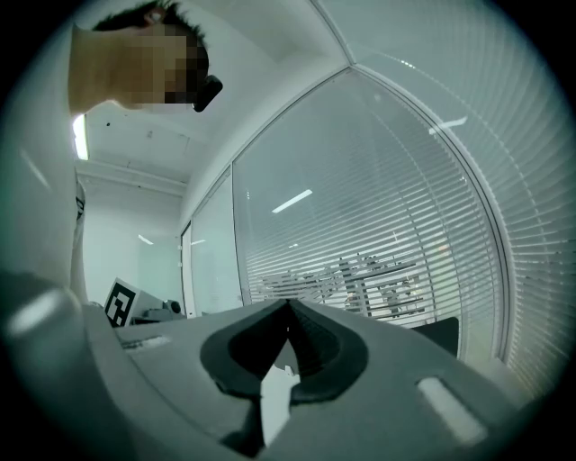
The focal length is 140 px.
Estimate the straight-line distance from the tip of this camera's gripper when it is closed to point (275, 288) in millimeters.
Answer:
614

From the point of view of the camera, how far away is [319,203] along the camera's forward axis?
588 mm

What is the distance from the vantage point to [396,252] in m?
0.384

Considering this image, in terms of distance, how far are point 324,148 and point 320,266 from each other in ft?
1.844

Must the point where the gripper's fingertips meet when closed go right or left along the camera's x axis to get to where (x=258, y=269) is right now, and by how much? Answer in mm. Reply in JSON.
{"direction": "left", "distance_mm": 171}

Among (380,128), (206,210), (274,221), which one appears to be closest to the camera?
(380,128)

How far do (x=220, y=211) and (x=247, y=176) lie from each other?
0.433 metres

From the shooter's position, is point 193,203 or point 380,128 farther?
point 193,203

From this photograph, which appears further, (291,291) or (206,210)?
(206,210)

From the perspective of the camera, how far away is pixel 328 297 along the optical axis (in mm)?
502

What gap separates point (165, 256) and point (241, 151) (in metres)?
2.284

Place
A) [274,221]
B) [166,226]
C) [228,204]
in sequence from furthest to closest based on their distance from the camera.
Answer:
[166,226] → [228,204] → [274,221]

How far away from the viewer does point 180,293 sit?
1.849m

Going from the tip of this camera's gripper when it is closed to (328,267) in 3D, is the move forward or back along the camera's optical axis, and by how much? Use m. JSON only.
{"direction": "forward", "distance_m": 0.417}

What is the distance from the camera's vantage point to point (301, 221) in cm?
63.1

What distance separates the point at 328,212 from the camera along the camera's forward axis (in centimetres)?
55.4

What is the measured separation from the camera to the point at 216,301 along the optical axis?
3.313ft

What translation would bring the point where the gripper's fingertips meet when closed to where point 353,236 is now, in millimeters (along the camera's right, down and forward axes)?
(248, -28, 378)

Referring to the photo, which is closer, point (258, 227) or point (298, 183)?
point (298, 183)

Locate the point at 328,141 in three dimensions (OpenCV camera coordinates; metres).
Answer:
(0.195, -0.435, 0.588)

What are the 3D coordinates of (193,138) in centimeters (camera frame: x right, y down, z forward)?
(-157.3, -150.9, 170.9)

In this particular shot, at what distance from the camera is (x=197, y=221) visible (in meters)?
1.544

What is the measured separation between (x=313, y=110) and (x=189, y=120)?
2058 millimetres

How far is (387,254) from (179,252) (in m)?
2.927

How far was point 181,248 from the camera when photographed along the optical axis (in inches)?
83.64

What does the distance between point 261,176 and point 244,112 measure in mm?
1113

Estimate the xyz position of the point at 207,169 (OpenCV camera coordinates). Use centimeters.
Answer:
(-110.1, -80.7, 157.5)
